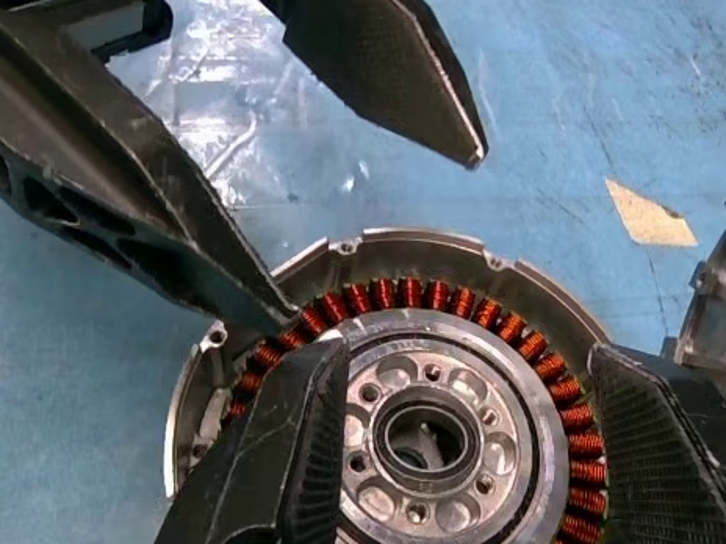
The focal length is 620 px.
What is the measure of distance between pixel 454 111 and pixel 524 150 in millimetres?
105

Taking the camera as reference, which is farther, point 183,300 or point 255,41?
point 255,41

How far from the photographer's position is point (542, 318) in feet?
0.459

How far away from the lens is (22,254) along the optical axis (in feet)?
0.536

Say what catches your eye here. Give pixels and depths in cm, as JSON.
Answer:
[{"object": "copper-wound round metal motor housing", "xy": [421, 450], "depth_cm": 12.3}]

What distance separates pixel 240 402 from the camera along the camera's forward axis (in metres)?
0.123

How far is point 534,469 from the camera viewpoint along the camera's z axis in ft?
0.395

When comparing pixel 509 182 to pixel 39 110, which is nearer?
pixel 39 110

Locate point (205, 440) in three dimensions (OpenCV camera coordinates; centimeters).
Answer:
(-3.0, 3.3, 12.0)

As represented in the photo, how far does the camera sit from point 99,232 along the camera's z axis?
0.088m

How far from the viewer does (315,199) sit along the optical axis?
0.188 meters

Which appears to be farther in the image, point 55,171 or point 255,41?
point 255,41

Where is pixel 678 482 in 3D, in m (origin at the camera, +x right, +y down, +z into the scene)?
(0.037, 0.025, 0.070)

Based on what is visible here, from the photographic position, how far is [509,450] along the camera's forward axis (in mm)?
122

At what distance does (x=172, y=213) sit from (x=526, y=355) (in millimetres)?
84

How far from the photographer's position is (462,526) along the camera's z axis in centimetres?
11.3
